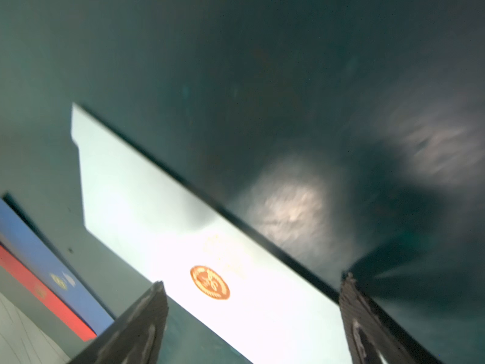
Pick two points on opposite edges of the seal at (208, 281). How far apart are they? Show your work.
True size ~ 3.1 cm
Edge pixels: (192, 267), (228, 298)
Size in pixels = sqrt((228 - 192)**2 + (298 - 267)**2) = 48 px
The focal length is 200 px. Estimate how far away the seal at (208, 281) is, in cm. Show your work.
Depth = focal length * true size / size in pixels = 200 * 3.1 / 48 = 12.9 cm
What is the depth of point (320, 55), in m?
0.061
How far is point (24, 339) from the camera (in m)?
0.511
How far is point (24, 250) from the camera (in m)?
0.272
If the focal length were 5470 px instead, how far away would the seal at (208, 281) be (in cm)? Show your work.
Depth = focal length * true size / size in pixels = 5470 * 3.1 / 48 = 353.3 cm
